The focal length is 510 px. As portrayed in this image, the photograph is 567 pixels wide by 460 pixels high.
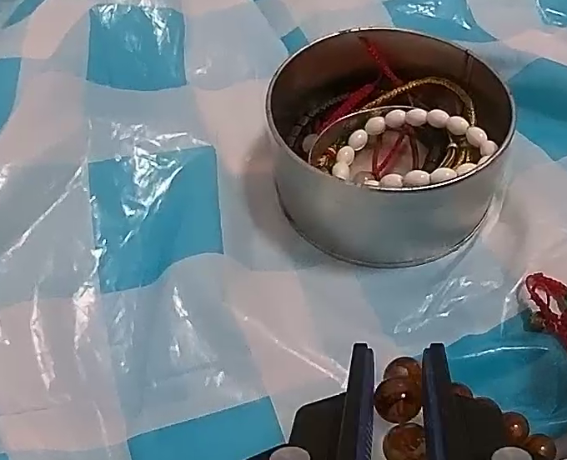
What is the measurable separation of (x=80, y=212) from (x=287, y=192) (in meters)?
0.084

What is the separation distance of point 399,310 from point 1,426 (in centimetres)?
16.0

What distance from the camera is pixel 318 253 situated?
0.682 feet

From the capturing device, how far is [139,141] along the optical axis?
0.707 ft

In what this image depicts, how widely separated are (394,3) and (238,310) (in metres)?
0.222

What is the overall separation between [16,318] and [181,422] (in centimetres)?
7.5

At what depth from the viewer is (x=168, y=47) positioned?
25.9cm

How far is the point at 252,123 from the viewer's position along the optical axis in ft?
0.808

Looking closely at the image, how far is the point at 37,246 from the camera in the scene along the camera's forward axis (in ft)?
0.607

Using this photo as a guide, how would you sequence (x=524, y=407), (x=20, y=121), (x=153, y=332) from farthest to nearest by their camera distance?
(x=20, y=121) > (x=153, y=332) > (x=524, y=407)

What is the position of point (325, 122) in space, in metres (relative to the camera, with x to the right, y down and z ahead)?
(0.019, -0.049, 0.234)

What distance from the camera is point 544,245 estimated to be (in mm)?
185

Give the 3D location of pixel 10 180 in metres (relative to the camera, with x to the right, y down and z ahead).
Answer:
(-0.111, -0.019, 0.185)

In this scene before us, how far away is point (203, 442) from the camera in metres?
0.158

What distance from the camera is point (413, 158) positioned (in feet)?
0.725

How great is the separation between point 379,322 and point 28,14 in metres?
0.273

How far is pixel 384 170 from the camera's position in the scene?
0.223 metres

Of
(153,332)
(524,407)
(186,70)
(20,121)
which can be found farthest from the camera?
(186,70)

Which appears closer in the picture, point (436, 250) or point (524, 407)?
point (524, 407)

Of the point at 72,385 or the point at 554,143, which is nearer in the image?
the point at 72,385

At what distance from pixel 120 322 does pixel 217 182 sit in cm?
6.7

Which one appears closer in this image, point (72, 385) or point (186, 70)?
point (72, 385)

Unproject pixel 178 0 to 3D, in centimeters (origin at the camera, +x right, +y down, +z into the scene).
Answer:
(-6.6, -13.1, 27.4)
